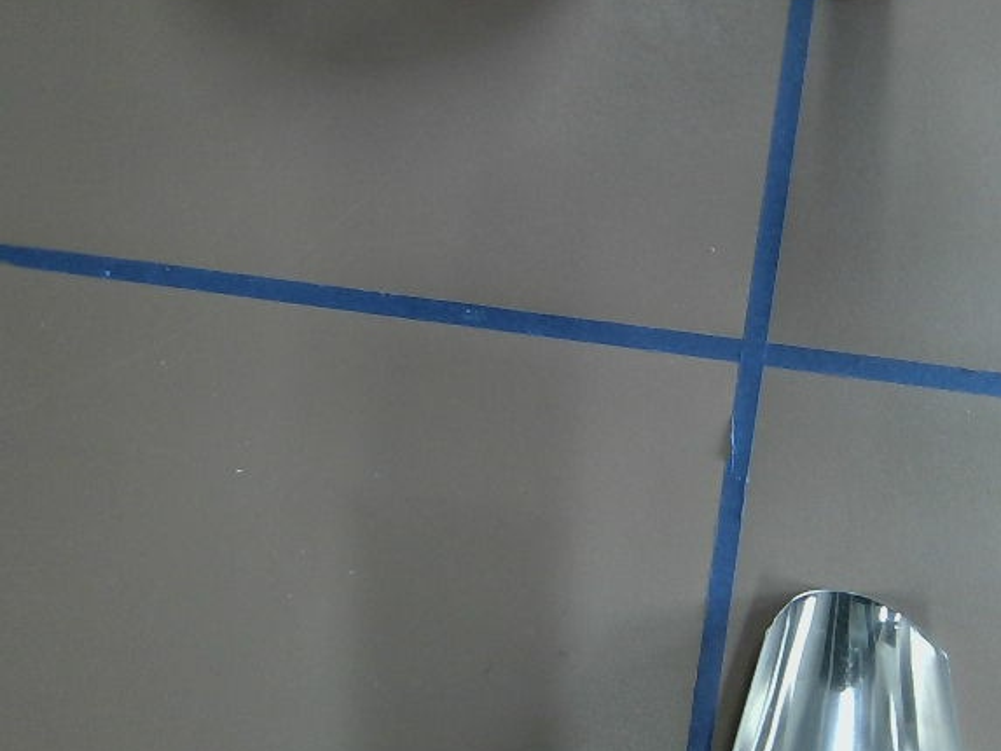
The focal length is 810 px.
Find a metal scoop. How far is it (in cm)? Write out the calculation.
Location: (839, 692)
Edges: (748, 688), (952, 688)
Span in the image = 952 - 748 = 204 px
Real span ~ 8.2 cm
Depth = focal length * real span / span in the image = 810 * 8.2 / 204 = 32.6 cm
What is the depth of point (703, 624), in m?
0.341
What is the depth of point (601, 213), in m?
0.347
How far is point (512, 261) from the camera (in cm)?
34.9
